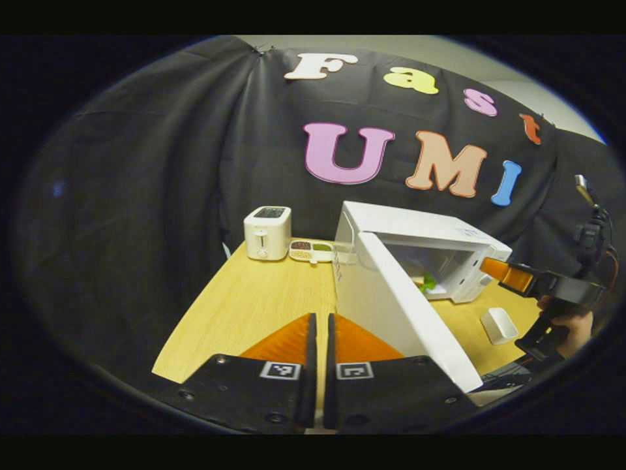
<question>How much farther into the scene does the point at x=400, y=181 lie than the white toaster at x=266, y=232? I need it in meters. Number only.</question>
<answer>0.115</answer>
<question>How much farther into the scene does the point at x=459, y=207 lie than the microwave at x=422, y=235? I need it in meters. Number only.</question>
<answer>0.381</answer>
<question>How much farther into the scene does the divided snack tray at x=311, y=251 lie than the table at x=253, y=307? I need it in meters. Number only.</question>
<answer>0.297</answer>
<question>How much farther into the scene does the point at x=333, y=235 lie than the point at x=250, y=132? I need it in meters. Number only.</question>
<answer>0.187</answer>
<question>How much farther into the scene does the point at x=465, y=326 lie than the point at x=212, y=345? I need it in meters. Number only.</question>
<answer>0.089</answer>
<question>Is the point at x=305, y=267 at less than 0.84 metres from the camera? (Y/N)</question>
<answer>Y.</answer>
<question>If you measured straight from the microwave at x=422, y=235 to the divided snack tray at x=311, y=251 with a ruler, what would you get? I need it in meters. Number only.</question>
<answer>0.434</answer>
